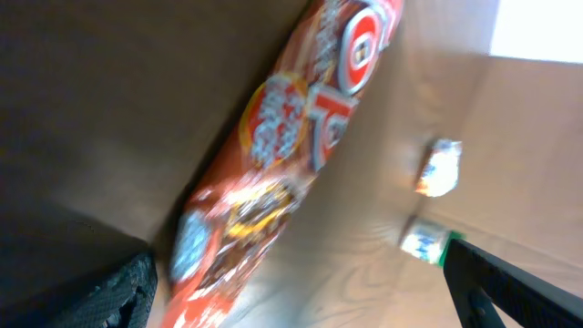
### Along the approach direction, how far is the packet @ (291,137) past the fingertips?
2.9 centimetres.

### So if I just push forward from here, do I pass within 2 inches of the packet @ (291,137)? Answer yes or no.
Yes.

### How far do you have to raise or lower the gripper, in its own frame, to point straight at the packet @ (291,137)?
3.5 centimetres up.

